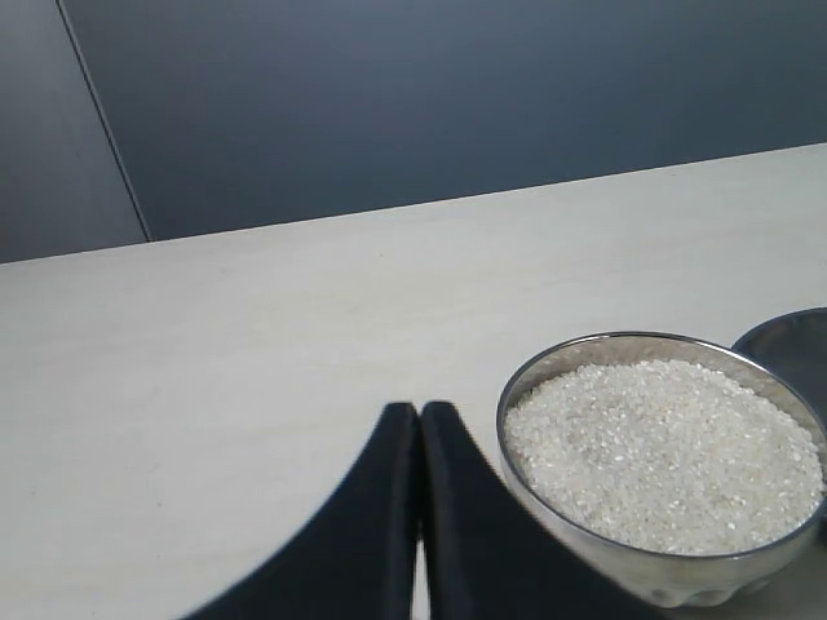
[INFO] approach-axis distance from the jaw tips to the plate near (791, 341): 262 mm.
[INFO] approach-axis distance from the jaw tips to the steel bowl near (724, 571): 75 mm.
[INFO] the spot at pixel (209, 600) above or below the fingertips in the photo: Below.
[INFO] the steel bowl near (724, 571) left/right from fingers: Right: 108 mm.
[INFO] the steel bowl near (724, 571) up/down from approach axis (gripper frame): Down: 103 mm.
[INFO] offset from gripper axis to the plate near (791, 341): Right: 236 mm and down: 105 mm.
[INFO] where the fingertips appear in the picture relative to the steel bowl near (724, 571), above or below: Above.
